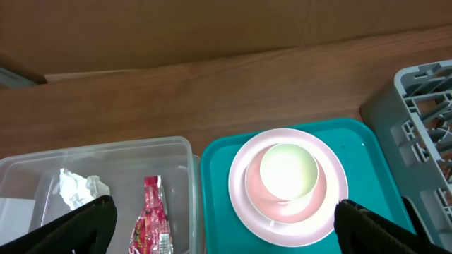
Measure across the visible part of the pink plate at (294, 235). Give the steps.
True size ≈ 18.2 cm
Opposite edges: (263, 239), (309, 135)
Size in the image = √((309 - 263)² + (239 - 135)²) = 114 px
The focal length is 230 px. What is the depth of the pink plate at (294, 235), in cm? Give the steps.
Distance = focal length · true size / size in the image = 230 · 18.2 / 114 = 36.7 cm
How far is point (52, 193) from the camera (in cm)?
42.8
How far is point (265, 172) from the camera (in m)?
0.303
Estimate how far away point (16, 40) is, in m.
0.483
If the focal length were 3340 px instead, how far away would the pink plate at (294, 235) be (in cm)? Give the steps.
Distance = focal length · true size / size in the image = 3340 · 18.2 / 114 = 533.2 cm
